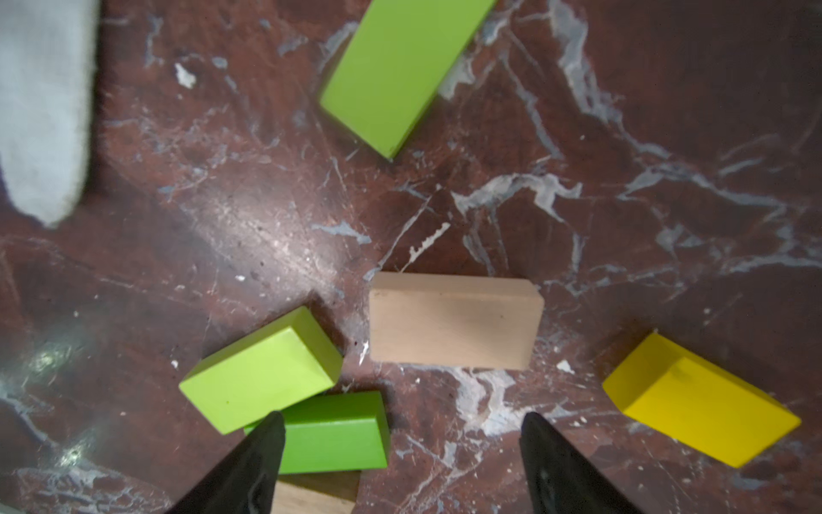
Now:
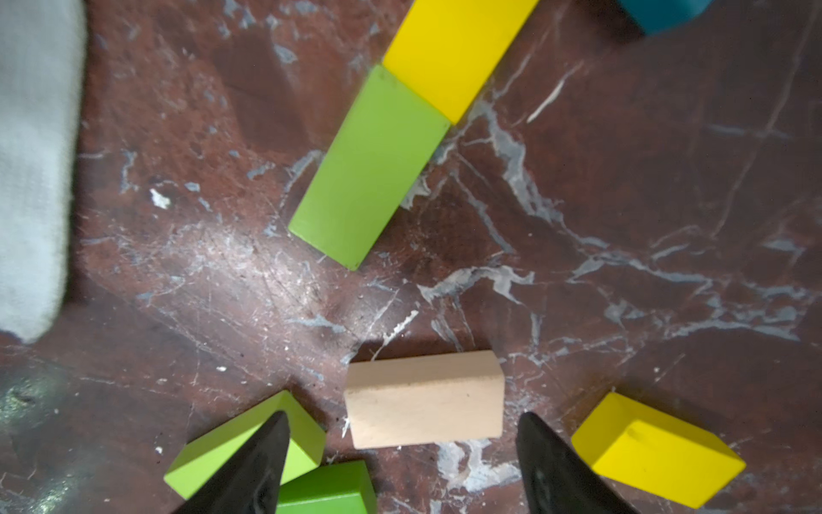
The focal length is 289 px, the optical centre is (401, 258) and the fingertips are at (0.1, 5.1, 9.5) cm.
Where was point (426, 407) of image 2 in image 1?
[453, 325]
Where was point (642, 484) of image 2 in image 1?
[678, 434]
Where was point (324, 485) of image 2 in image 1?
[339, 410]
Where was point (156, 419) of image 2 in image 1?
[173, 330]
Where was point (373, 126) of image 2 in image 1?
out of view
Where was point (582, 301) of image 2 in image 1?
[632, 223]
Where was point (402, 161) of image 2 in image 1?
[446, 25]
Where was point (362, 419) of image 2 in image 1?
[385, 327]
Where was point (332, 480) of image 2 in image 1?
[348, 405]
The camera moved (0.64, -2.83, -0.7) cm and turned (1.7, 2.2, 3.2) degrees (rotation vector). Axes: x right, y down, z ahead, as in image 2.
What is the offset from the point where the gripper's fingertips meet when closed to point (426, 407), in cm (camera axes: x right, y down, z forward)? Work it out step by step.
In image 1: (453, 325)
Lens distortion: small
With the camera's turn undone = (453, 325) rotated by (-1.7, -2.2, -3.2) degrees = (446, 331)
Shift in y = 331 - 407 = -76 px
Pixels from centre = 331 - 258 = 73 px
Depth = (focal length * move down - pixels from centre * move ahead) / shift = (289 * (-2.83) - 73 * (-0.7)) / (-76) = (-817.87 - (-51.1)) / (-76) = -766.77 / (-76) = 10.1 cm
Right of the camera ≈ 0.9 cm
Down from the camera ≈ 4.9 cm
Offset = (right, down, depth) - fingertips = (0.9, 4.9, 10.1) - (0.1, 5.1, 9.5) = (0.8, -0.2, 0.6) cm
Between the fingers? maybe
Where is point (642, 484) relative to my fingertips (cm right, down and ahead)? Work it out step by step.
In image 1: (678, 434)
Lens distortion: small
With the camera's turn undone = (678, 434) rotated by (-1.7, -2.2, -3.2) degrees = (671, 424)
Shift in y = 424 - 484 = -60 px
Pixels from centre = 424 - 258 = 166 px
Depth = (focal length * move down - pixels from centre * move ahead) / shift = (289 * (-2.83) - 166 * (-0.7)) / (-60) = (-817.87 - (-116.2)) / (-60) = -701.67 / (-60) = 11.7 cm
Right of the camera ≈ 9.8 cm
Down from the camera ≈ 8.6 cm
Offset = (right, down, depth) - fingertips = (9.8, 8.6, 11.7) - (0.1, 5.1, 9.5) = (9.7, 3.5, 2.2) cm
Between the fingers? no
